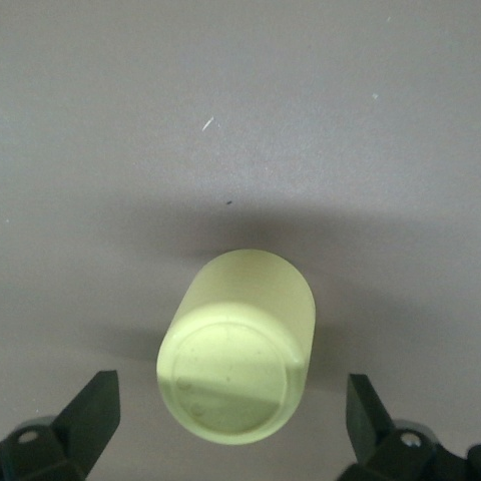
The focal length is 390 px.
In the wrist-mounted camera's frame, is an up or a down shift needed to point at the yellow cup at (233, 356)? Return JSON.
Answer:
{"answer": "up"}
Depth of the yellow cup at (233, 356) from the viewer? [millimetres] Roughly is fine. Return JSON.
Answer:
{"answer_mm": 139}
